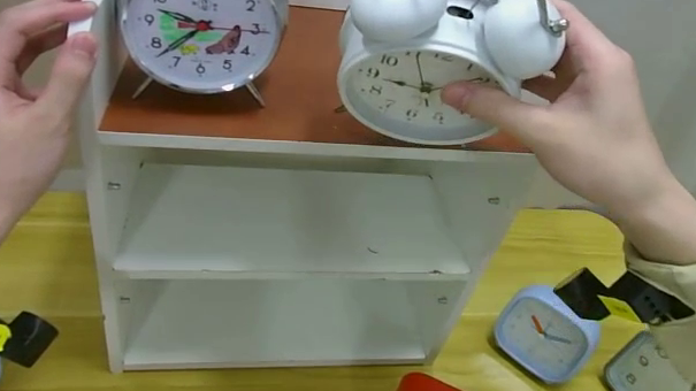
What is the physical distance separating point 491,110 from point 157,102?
0.709 ft

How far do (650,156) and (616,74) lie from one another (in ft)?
0.157

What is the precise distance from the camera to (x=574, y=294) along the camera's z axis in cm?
35.5

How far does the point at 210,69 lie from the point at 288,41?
4.72 inches

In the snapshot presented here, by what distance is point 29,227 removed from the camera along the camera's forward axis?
0.645 metres

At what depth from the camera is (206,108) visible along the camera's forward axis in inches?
14.50

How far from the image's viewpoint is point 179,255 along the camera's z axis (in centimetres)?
45.8

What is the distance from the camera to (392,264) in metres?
0.499

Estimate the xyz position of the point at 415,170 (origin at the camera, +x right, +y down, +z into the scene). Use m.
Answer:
(0.072, -0.030, 0.593)

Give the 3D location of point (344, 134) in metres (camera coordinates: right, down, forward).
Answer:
(-0.003, -0.047, 0.381)

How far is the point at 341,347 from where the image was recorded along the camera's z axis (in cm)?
59.8

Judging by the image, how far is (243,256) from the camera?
0.470 meters

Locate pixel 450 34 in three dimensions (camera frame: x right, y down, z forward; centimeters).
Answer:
(5.1, -8.9, 26.7)

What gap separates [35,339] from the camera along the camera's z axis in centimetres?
32.5

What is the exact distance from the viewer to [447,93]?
0.282 m
